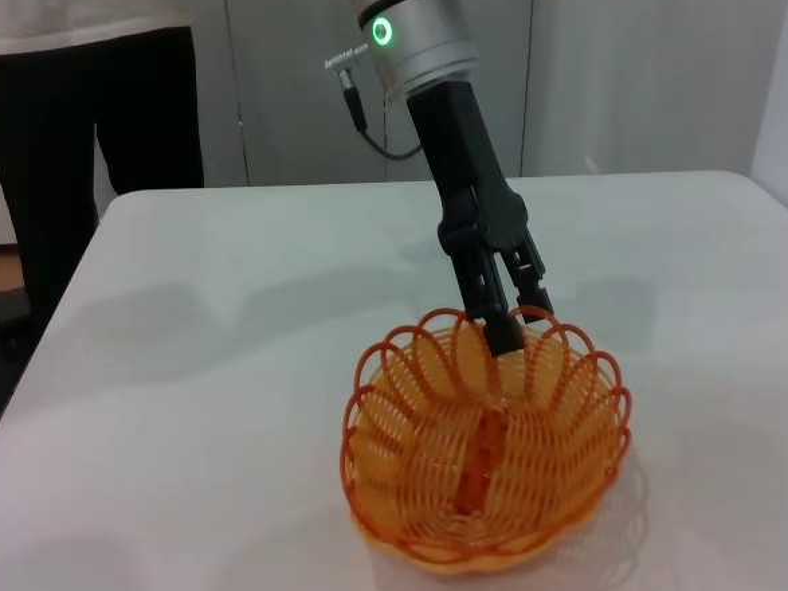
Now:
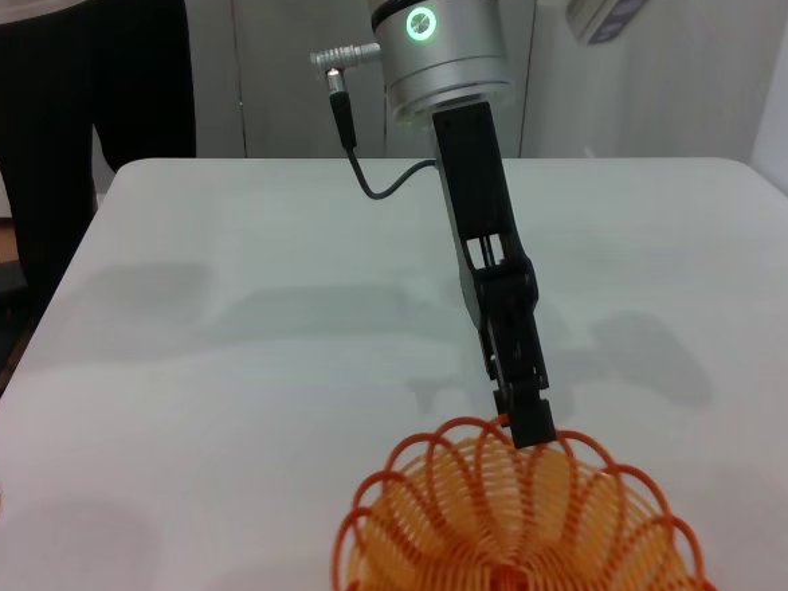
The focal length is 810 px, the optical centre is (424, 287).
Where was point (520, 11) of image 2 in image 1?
[517, 27]
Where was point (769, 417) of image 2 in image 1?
[773, 443]
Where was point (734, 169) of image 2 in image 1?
[734, 184]
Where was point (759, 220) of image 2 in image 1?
[759, 237]
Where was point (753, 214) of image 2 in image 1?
[754, 230]
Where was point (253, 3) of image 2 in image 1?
[250, 26]
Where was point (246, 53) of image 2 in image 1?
[244, 76]
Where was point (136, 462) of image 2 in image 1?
[124, 507]
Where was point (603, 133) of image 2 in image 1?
[602, 148]
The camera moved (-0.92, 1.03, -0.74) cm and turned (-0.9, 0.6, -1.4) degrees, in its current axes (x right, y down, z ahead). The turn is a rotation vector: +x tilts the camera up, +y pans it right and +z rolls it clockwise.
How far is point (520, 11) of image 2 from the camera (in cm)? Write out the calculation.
Match in image 1: (517, 27)
Lens distortion: small
Without the rotation = (517, 27) rotated by (0.9, -0.6, 1.4) degrees = (515, 15)
Disparity in x = 515 - 520 = -5 px, too small to triangulate
Estimated depth ≈ 160.3 cm
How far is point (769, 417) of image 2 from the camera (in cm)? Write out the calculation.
Match in image 1: (773, 443)
Lens distortion: small
Without the rotation = (773, 443) rotated by (0.9, -0.6, 1.4) degrees = (758, 437)
Disparity in y = 437 - 417 = 20 px
Pixels from centre = 437 - 287 = 150 px
Depth = (focal length * move down - pixels from centre * move ahead) / disparity = (810 * 1.03 - 150 * (-0.74)) / 20 = (834.3 - (-111)) / 20 = 945.3 / 20 = 47.3 cm
